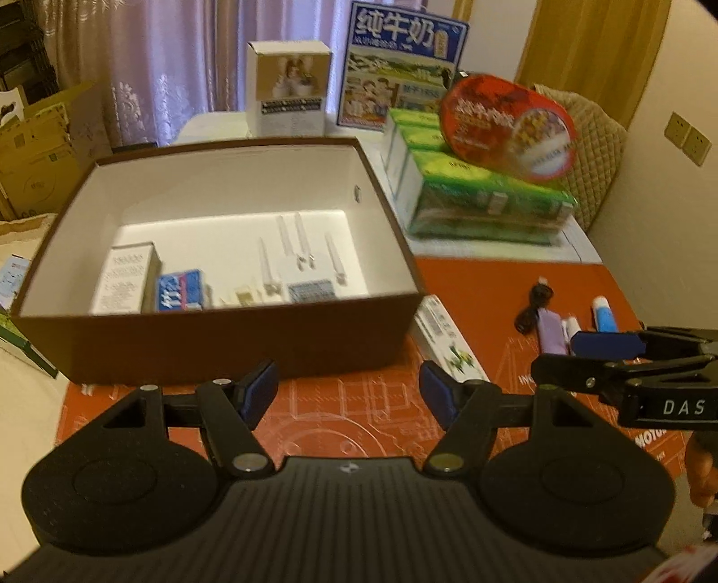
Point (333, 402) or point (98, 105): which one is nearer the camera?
point (333, 402)
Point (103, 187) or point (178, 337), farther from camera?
point (103, 187)
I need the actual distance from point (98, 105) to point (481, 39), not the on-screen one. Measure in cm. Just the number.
130.4
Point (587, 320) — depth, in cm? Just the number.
39.8
